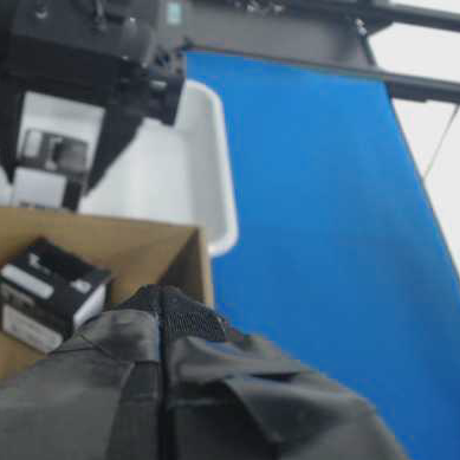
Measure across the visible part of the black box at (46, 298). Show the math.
True span: about 6.6 cm
Opposite edges: (25, 341), (70, 253)
Span in pixels = sqrt((70 - 25)^2 + (341 - 253)^2) = 99 px
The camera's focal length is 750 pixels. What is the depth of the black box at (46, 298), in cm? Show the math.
Distance = focal length * true span / span in pixels = 750 * 6.6 / 99 = 50.0 cm
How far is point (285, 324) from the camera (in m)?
0.565
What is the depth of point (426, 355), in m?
0.568
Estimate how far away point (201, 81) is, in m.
0.776
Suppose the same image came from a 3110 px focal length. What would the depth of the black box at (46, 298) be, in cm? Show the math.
Distance = focal length * true span / span in pixels = 3110 * 6.6 / 99 = 207.3 cm
